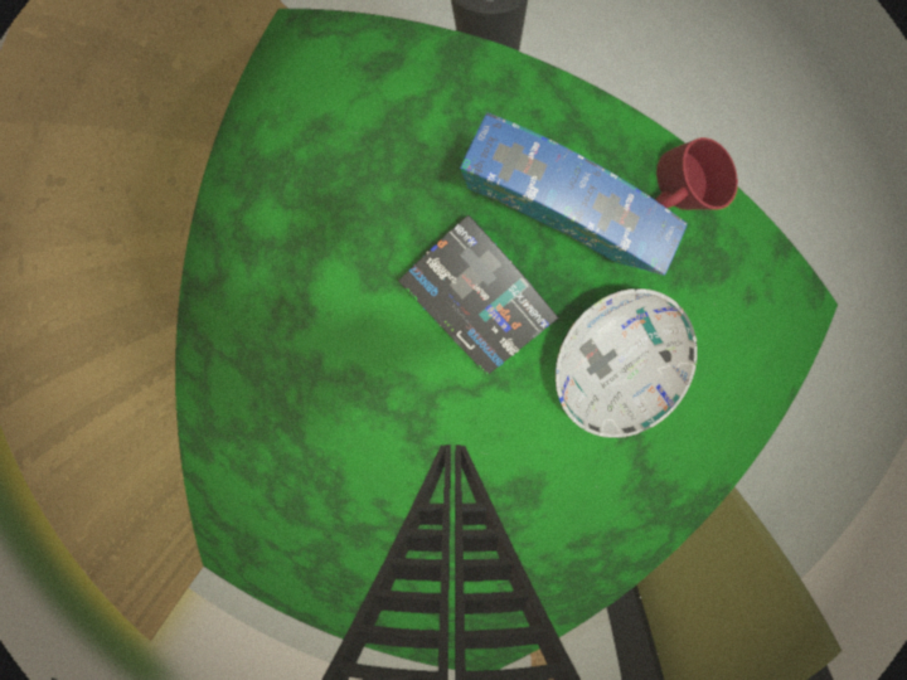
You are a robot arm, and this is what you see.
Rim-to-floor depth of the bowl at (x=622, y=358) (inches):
2.0
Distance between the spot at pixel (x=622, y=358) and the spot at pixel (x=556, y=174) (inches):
9.2
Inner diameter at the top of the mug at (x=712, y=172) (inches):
2.7
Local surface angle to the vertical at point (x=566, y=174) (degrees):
90
